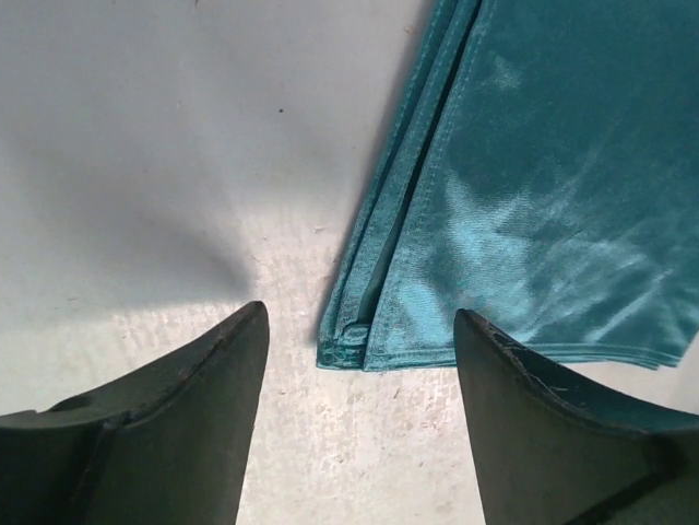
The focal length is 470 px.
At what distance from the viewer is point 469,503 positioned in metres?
0.293

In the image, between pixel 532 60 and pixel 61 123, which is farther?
pixel 532 60

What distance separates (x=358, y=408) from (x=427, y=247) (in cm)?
8.1

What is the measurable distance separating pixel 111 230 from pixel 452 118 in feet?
0.354

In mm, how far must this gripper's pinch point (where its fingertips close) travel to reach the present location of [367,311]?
28

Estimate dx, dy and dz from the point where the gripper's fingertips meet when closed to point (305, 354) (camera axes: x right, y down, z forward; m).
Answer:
(-0.019, 0.017, 0.029)

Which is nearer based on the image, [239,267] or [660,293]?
[239,267]

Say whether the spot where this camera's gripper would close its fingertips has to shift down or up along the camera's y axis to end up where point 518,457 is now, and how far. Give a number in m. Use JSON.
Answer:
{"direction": "down", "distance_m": 0.019}

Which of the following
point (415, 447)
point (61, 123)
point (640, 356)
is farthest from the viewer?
point (640, 356)

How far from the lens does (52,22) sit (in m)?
0.104

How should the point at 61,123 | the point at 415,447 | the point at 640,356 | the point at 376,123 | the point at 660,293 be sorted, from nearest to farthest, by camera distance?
the point at 61,123, the point at 376,123, the point at 415,447, the point at 660,293, the point at 640,356

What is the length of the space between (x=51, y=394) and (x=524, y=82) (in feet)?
0.598

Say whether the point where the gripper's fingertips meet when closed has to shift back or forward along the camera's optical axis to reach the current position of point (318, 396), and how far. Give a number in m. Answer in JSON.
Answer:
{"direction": "forward", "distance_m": 0.043}

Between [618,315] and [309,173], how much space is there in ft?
0.660

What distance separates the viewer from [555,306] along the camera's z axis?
224 mm

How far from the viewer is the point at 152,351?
0.152 m

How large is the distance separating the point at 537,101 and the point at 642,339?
191mm

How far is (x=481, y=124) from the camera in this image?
0.519 ft

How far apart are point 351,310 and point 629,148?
136 mm

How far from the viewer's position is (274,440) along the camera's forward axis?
0.195m

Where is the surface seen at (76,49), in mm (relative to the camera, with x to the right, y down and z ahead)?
(-62, -48, 108)

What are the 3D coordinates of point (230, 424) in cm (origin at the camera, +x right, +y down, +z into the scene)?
(-2.8, 3.9, 11.2)

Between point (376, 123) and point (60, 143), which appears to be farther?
point (376, 123)

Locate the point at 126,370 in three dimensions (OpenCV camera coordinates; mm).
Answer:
(-71, 34, 151)

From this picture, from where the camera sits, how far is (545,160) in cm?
17.8

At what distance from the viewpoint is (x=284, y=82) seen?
12.9 centimetres

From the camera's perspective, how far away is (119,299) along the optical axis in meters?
0.139
